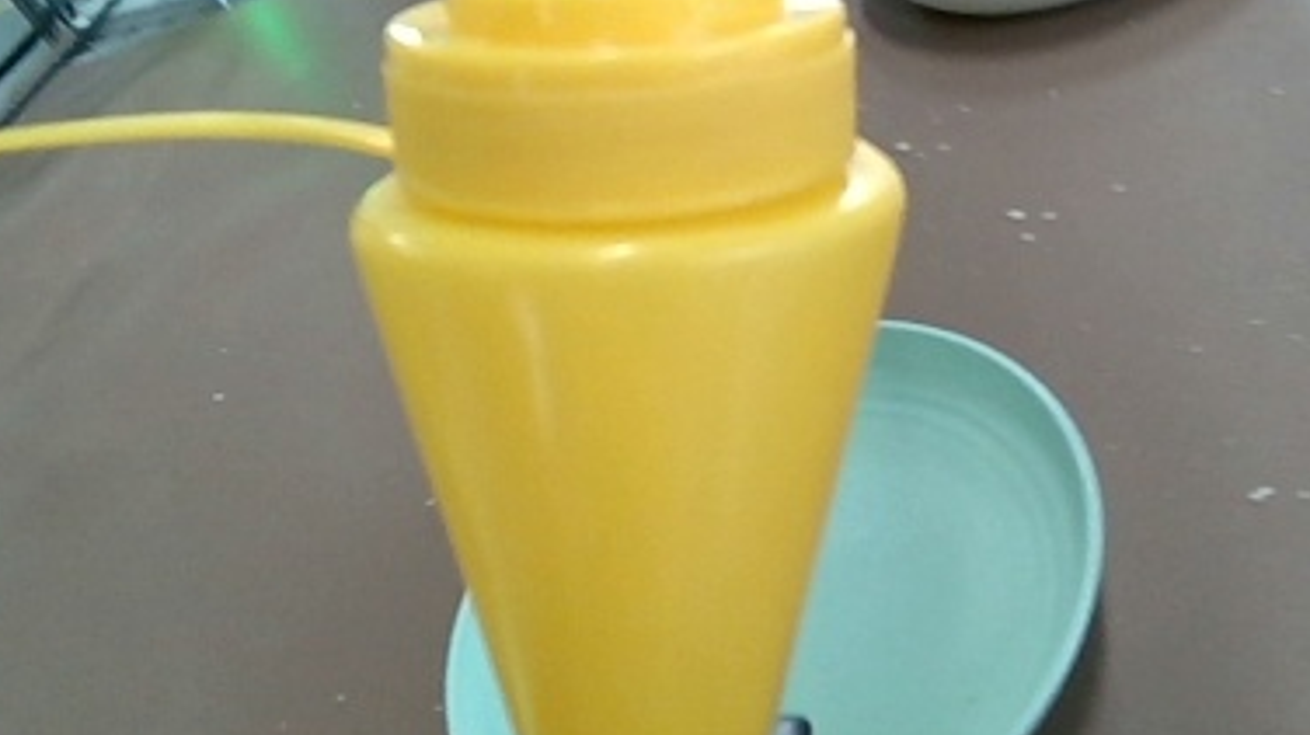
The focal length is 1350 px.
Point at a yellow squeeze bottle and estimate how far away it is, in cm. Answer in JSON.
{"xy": [625, 242], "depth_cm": 9.7}
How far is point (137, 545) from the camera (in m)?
0.550
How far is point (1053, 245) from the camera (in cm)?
48.3
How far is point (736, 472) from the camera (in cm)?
10.7
